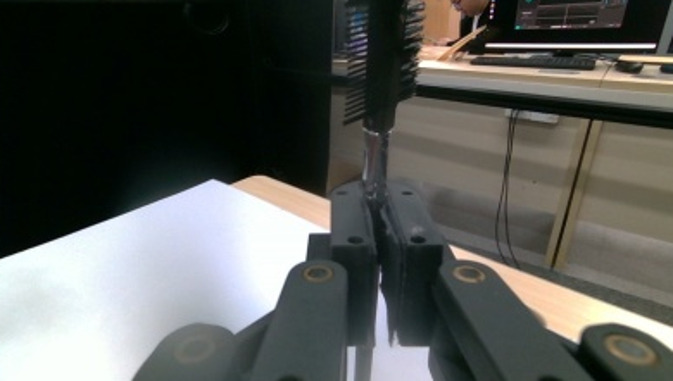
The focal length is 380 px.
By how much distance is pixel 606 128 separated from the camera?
1199 mm

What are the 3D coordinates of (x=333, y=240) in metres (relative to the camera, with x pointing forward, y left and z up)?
(0.080, 0.001, -0.011)

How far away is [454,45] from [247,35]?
0.92 m

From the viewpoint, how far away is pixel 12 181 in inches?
35.57

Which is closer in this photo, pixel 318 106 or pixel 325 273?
pixel 325 273

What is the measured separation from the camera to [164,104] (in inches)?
48.91

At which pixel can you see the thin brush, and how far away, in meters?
(380,62), 0.084 meters

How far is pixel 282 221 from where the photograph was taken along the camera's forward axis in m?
0.56

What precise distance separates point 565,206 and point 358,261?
1532mm

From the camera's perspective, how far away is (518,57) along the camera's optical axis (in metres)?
1.52

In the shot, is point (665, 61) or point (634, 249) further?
point (634, 249)

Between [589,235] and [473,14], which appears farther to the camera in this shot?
[473,14]

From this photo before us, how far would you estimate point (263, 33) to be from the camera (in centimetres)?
151.1

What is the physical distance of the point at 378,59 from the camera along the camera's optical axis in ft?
0.28

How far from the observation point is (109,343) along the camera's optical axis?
35.5 cm

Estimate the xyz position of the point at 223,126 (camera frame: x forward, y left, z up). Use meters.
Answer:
(1.491, 0.448, 0.254)

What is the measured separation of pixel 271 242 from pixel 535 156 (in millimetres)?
1192

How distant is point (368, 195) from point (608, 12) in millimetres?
1732
